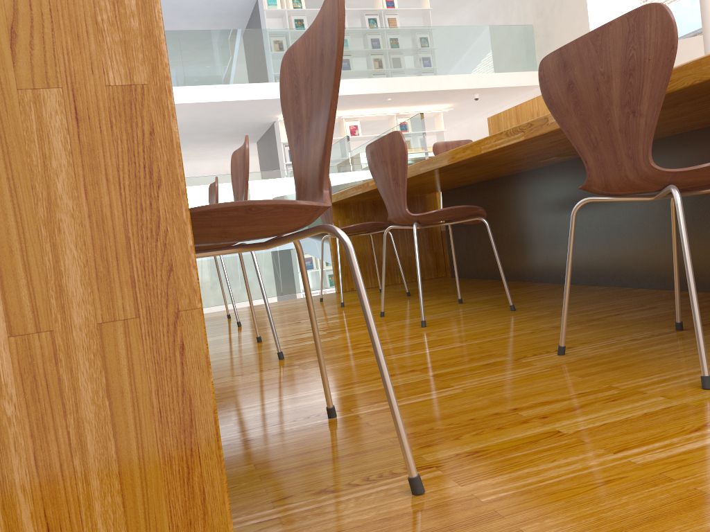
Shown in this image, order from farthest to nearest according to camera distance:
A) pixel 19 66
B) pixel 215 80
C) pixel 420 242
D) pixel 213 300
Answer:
pixel 215 80 > pixel 420 242 > pixel 213 300 > pixel 19 66

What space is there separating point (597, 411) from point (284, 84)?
792mm

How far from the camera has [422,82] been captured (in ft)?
29.8

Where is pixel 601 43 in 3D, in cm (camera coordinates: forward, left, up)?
(120, -48, 44)

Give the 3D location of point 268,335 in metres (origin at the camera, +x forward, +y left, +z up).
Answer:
(2.40, 0.34, -0.27)

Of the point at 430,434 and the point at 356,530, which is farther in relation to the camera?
the point at 430,434

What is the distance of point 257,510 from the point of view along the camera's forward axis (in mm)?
815

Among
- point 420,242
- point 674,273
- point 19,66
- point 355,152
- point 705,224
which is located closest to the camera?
point 19,66

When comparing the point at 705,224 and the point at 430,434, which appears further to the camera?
the point at 705,224

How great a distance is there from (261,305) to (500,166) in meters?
1.71

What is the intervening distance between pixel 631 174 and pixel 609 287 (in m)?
1.42

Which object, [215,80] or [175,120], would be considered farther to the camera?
[215,80]

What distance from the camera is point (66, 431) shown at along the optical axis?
37 centimetres

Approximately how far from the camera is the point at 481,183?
3.44 m

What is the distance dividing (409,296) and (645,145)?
6.61 ft

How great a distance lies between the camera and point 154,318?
38 centimetres

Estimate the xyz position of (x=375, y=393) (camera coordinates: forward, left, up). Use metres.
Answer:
(1.33, -0.04, -0.28)

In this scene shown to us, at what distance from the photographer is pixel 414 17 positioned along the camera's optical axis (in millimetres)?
10677

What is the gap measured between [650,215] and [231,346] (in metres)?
1.63

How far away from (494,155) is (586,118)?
31.7 inches

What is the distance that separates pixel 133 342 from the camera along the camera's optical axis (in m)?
0.38

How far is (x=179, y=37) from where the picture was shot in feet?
26.6

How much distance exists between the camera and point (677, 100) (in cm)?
139
